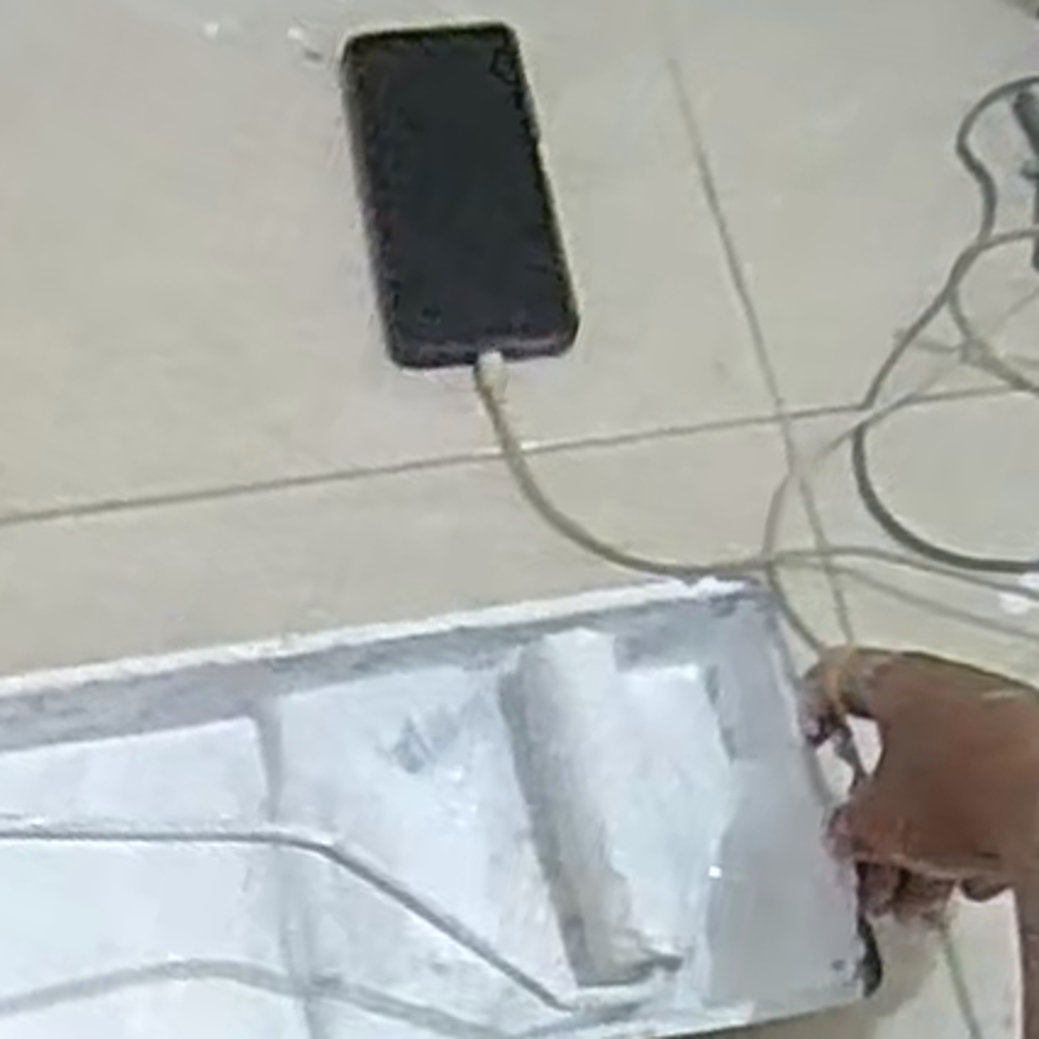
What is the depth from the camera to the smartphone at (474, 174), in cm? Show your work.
Opposite edges: (418, 28), (474, 364)
Actual size across the line of sight ≈ 14.7 cm
Apparent size = √((474 - 418)² + (364 - 28)²) = 341 px
Focal length ≈ 1840 px
Depth = focal length × actual size / apparent size = 1840 × 14.7 / 341 = 79.3 cm
